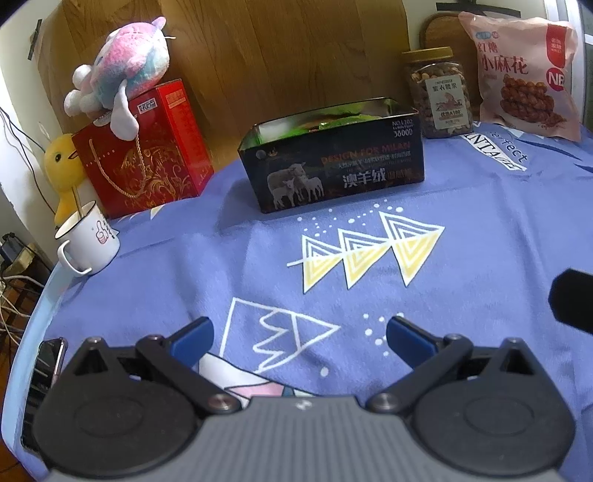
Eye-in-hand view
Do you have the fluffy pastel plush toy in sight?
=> Yes.
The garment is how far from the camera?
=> Not in this picture.
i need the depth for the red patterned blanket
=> Not visible.
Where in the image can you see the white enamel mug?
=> (89, 240)
